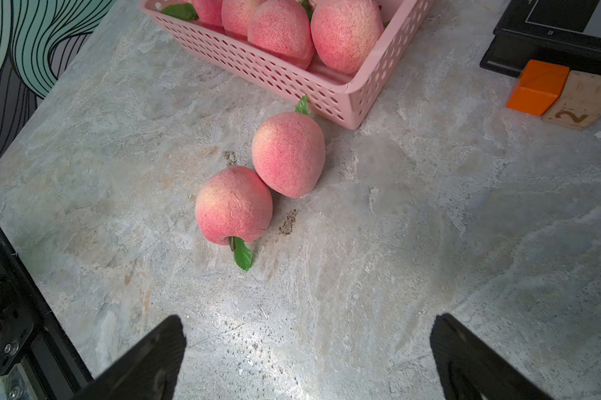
Counting only the direction the gripper points, the loose peach is ahead of the jaw tips by 0.152 m.
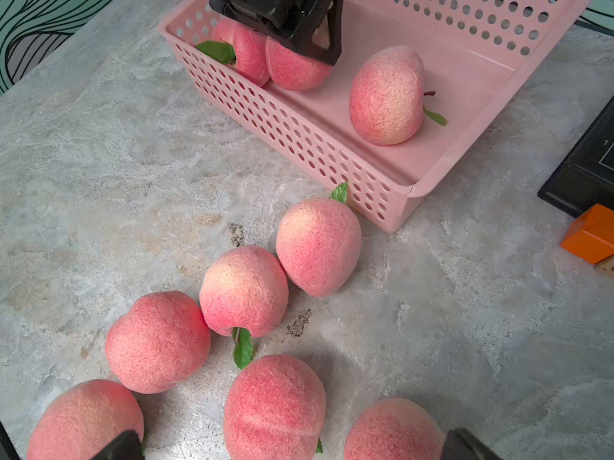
Counting only the direction the gripper points, the orange cube is ahead of the jaw tips by 0.169 m.
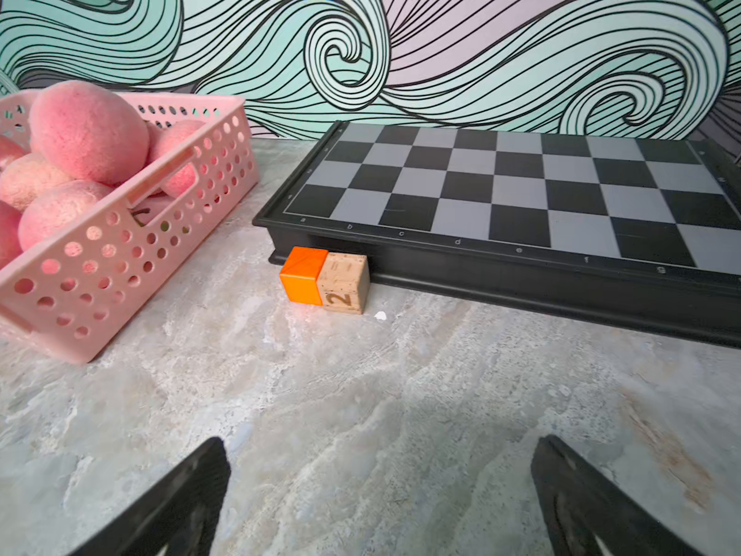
Counting only the direction the gripper points, the wooden block is ahead of the jaw tips by 0.123 m.
